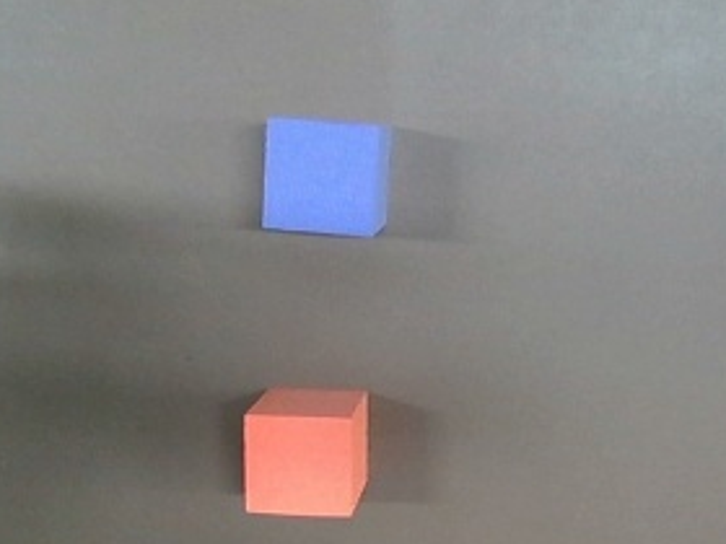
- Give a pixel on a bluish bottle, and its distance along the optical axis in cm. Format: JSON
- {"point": null, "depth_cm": null}
- How far is the orange block from where the picture was taken? Give it in cm. Format: JSON
- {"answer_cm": 58.6}
